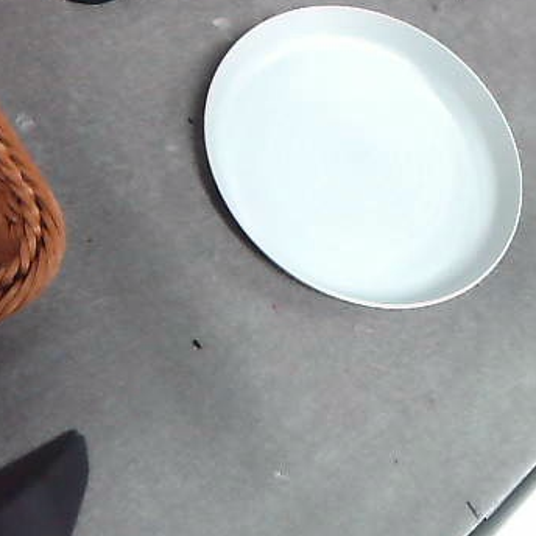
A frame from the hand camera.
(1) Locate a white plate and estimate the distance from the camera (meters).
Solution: (363, 156), 0.406 m
